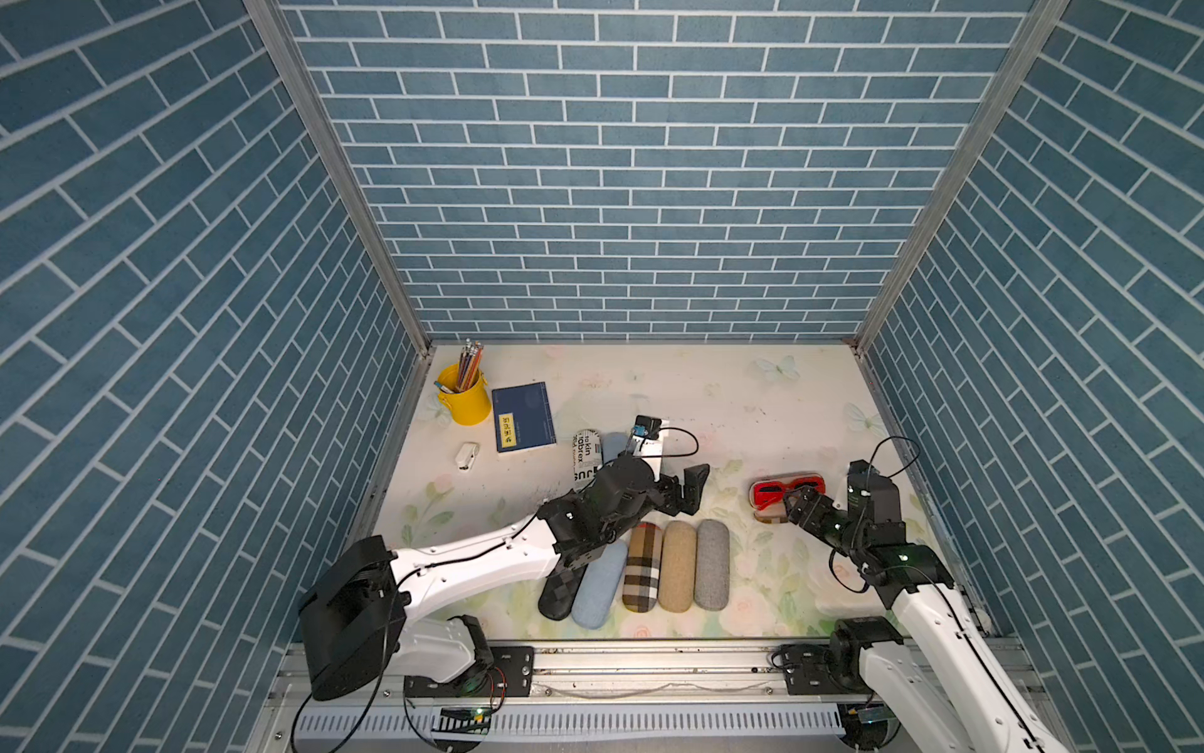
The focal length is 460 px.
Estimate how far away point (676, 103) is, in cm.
81.8
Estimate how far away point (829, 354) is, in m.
1.227
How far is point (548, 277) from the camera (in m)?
1.108
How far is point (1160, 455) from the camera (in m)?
0.575
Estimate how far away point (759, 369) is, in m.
1.186
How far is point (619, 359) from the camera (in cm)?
121.0
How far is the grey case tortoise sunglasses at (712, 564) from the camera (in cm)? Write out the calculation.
Actual size ≈ 15.7 cm
Opposite edges: (712, 519), (712, 608)
Size in pixels = 608 − 519 = 89 px
Distance = focal length × actual size ÷ size in pixels = 460 × 15.7 ÷ 89 = 81.1 cm
